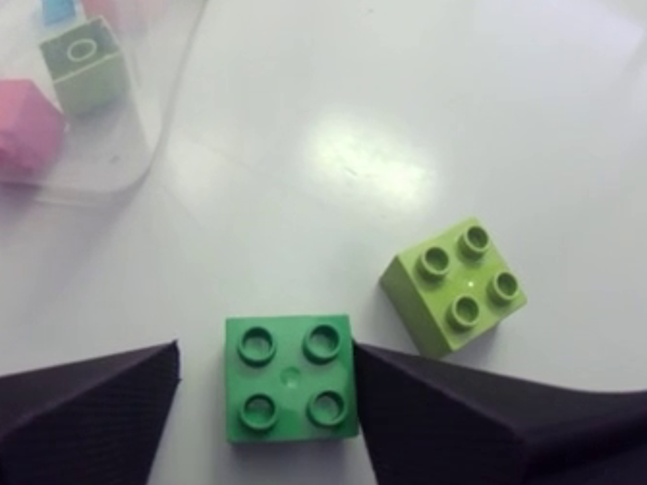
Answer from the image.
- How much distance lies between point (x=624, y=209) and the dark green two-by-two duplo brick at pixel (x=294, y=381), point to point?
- The real-world distance between point (x=624, y=209) and the dark green two-by-two duplo brick at pixel (x=294, y=381) is approximately 6.8 inches.
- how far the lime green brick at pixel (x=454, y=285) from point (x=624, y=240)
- The distance separating the lime green brick at pixel (x=454, y=285) and point (x=624, y=240) is roughly 4.3 inches.
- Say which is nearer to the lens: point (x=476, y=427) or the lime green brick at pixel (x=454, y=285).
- Comparing how far point (x=476, y=427) and the lime green brick at pixel (x=454, y=285) are from the camera, the nearer is point (x=476, y=427).
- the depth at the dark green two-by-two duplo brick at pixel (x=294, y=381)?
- From the lens, the dark green two-by-two duplo brick at pixel (x=294, y=381) is about 4.0 inches away.
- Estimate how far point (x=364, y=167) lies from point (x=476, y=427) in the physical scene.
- As the crow flies, point (x=476, y=427) to point (x=364, y=167) is 4.5 inches.
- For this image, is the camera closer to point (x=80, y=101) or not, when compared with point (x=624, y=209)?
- yes
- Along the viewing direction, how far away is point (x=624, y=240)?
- The distance from the camera to point (x=624, y=240) is 6.4 inches.
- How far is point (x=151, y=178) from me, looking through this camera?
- Seen from the camera, point (x=151, y=178) lies at a depth of 5.6 inches.
